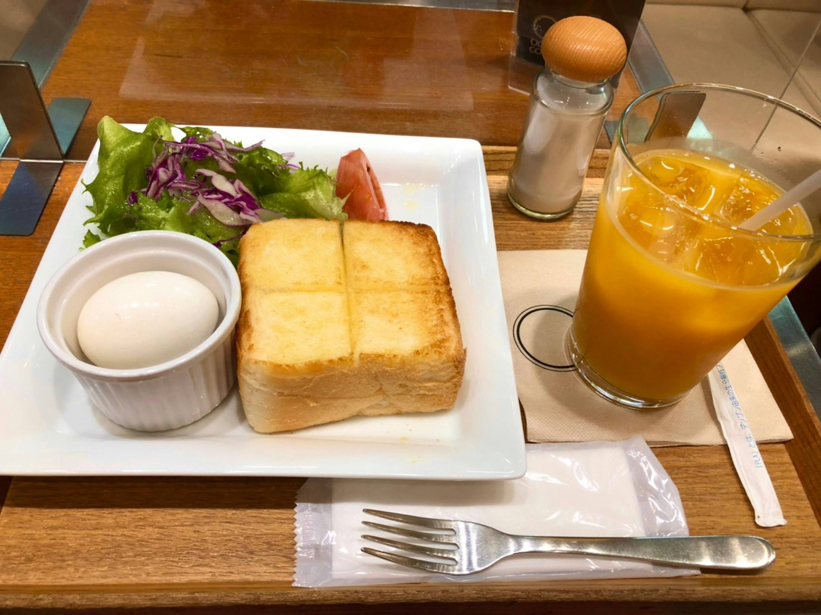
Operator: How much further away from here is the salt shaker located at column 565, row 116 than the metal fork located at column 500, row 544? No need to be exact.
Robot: The salt shaker located at column 565, row 116 is farther by 98 millimeters.
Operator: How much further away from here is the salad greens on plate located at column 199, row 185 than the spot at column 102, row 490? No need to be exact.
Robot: The salad greens on plate located at column 199, row 185 is farther by 91 millimeters.
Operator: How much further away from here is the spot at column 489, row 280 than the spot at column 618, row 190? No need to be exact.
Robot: The spot at column 489, row 280 is farther by 58 millimeters.
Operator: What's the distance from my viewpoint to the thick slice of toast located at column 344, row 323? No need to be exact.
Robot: 375 millimeters or so.
